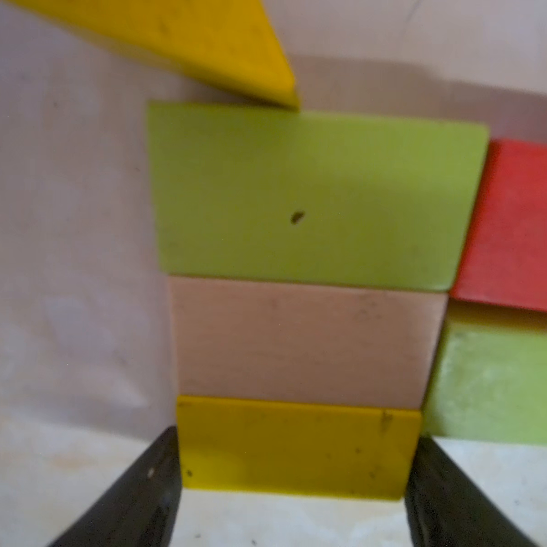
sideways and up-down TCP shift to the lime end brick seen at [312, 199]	0.4 cm right; 7.3 cm up.
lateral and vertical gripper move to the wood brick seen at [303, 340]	0.3 cm right; 4.4 cm up.
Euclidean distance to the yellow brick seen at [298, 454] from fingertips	1.9 cm.
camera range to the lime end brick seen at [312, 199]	5.7 cm.
